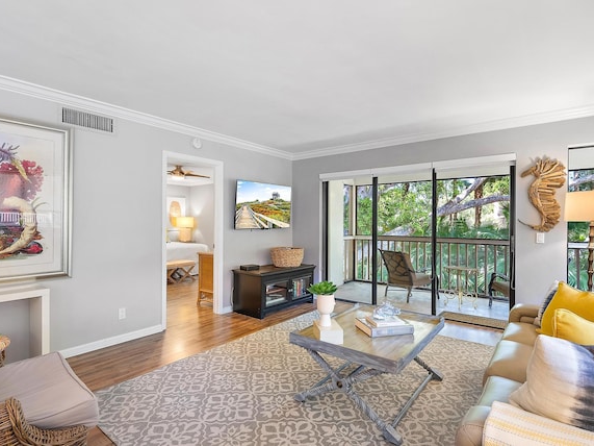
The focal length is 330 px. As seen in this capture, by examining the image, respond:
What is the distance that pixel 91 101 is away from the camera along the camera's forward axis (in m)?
3.15

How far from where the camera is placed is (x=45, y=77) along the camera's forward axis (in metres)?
2.67

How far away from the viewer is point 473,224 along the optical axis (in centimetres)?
444

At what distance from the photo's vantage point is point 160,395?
2.44 m

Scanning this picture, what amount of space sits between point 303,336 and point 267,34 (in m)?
1.95

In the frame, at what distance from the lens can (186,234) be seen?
338 inches

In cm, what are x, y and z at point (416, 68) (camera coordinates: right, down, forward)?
(90, -116, 251)

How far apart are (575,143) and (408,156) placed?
1.75 meters

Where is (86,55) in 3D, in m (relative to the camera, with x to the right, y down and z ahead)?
(-1.46, -1.16, 2.31)

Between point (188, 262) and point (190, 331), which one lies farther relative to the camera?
point (188, 262)

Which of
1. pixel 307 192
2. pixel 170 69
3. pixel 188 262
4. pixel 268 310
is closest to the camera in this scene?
pixel 170 69

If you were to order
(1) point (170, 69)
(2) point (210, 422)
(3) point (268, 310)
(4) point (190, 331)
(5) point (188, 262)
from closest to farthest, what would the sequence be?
(2) point (210, 422) < (1) point (170, 69) < (4) point (190, 331) < (3) point (268, 310) < (5) point (188, 262)

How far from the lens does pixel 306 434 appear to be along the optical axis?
2014 millimetres

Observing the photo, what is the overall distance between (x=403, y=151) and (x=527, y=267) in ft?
6.69

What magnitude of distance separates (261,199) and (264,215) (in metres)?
0.24

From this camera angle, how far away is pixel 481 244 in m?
4.46

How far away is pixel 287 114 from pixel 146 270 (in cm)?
232

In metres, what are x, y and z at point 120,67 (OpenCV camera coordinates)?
(-1.32, -1.16, 2.48)

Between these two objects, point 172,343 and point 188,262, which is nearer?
point 172,343

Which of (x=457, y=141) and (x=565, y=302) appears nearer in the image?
(x=565, y=302)

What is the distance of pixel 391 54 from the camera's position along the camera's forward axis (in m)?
2.30

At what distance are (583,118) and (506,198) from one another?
3.53 feet

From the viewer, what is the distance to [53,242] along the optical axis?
2980 mm
